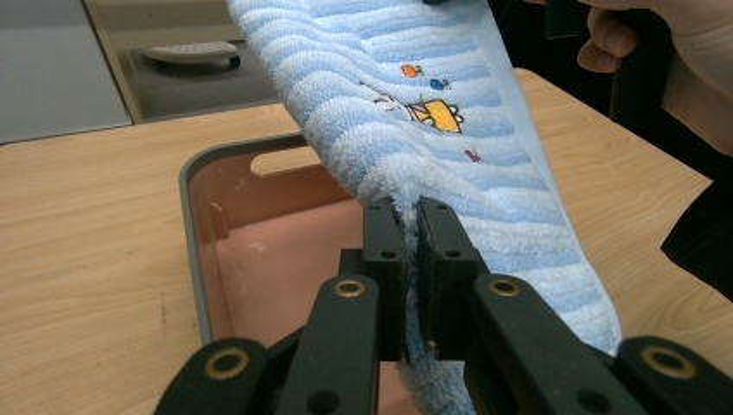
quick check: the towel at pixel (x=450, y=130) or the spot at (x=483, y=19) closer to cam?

I'd say the towel at pixel (x=450, y=130).

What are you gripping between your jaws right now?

A light blue towel

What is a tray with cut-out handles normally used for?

Holding and carrying things

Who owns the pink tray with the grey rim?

I can't tell from the photo who owns it.

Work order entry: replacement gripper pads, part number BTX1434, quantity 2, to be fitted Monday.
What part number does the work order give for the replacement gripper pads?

BTX1434

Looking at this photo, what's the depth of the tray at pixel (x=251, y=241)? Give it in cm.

Its depth is about 34.7cm.

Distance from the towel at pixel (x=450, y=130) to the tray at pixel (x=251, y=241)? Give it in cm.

Straight line: 23.6cm.

